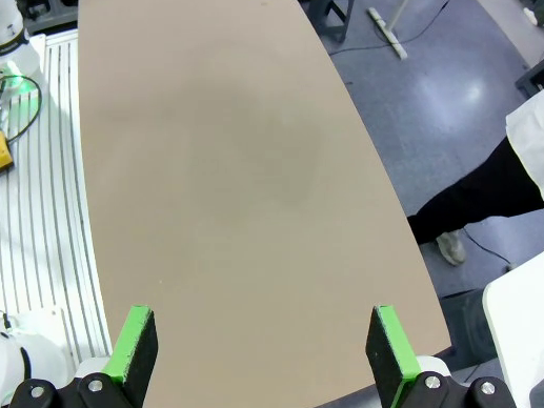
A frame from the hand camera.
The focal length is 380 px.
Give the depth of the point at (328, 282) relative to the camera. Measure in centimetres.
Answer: 67 centimetres or so.
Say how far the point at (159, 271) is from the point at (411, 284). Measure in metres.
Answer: approx 0.47 metres
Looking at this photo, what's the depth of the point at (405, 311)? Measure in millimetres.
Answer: It's 677 millimetres away.
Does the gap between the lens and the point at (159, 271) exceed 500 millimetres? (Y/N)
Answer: Y
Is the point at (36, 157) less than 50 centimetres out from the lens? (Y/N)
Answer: N
